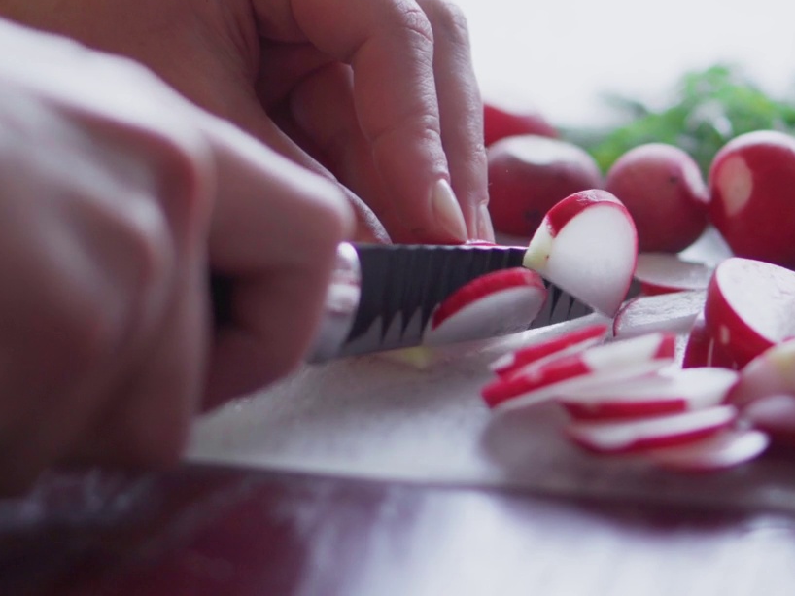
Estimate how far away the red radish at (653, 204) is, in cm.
50.0
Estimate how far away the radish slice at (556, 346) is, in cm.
40.2
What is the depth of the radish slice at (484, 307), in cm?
41.6
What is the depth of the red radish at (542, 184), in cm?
50.6
